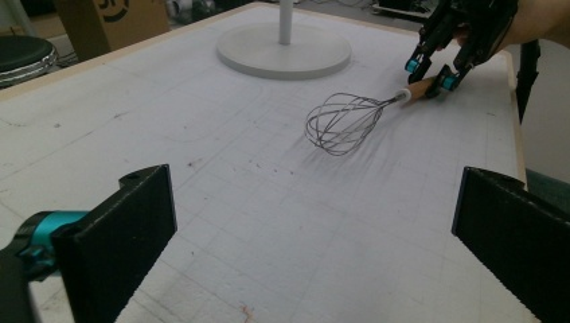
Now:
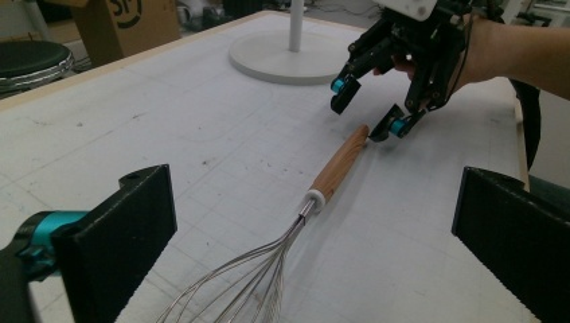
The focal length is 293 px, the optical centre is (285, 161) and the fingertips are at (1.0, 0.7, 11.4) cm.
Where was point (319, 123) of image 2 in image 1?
[310, 119]
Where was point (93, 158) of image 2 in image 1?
[70, 161]
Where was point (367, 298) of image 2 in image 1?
[362, 307]
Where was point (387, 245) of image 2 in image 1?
[383, 249]
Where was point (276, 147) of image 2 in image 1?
[265, 146]
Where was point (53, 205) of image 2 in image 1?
[25, 213]
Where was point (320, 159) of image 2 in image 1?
[312, 158]
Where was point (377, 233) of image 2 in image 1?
[372, 236]
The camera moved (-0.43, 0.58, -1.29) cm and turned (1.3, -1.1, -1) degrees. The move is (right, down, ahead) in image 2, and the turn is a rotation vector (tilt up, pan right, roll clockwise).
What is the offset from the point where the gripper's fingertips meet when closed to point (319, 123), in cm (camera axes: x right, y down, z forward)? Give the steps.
In image 1: (310, 119)
Lens distortion: small
Corrected for the turn = (310, 119) rotated by (-1.3, 1.1, 1) degrees = (316, 126)
Disparity in x = 316 − 319 = -3 px, too small to triangulate
Estimated depth ≈ 33.9 cm
Right of the camera = (x − centre x) × depth / focal length = (319 − 285) × 33.9 / 293 = 3.9 cm
Down from the camera = (y − centre y) × depth / focal length = (123 − 161) × 33.9 / 293 = -4.4 cm
Offset = (right, down, depth) − fingertips = (3.9, -4.4, 33.9) − (1.0, 0.7, 11.4) = (2.9, -5.1, 22.5) cm
Between the fingers? no
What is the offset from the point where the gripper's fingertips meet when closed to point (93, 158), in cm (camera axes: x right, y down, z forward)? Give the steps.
In image 1: (70, 161)
Lens distortion: small
Corrected for the turn = (70, 161) rotated by (-1.3, 1.1, 1) degrees = (78, 164)
Disparity in x = 78 − 93 = -15 px
Pixels from centre = 78 − 285 = -207 px
Depth = (focal length × move right − pixels from centre × move ahead) / disparity = (293 × (-0.43) − (-207) × (-1.29)) / (-15) = (-125.99 − 267.03) / (-15) = -393.02 / (-15) = 26.2 cm
Right of the camera = (x − centre x) × depth / focal length = (93 − 285) × 26.2 / 293 = -17.2 cm
Down from the camera = (y − centre y) × depth / focal length = (158 − 161) × 26.2 / 293 = -0.3 cm
Offset = (right, down, depth) − fingertips = (-17.2, -0.3, 26.2) − (1.0, 0.7, 11.4) = (-18.2, -1.0, 14.8) cm
Between the fingers? no
